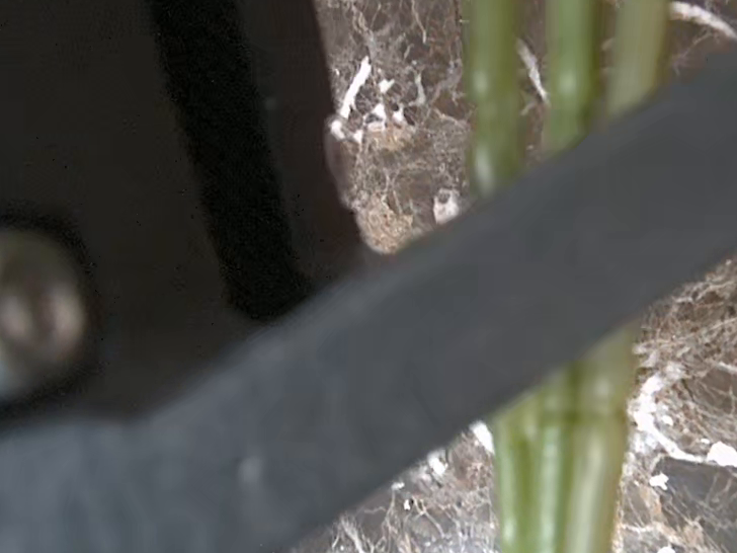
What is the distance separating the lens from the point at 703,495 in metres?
0.199

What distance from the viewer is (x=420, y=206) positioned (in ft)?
0.943

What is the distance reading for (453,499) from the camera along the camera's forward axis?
248 millimetres

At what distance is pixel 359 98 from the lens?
1.045ft

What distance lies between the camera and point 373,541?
0.863 feet

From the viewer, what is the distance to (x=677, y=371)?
0.215 metres
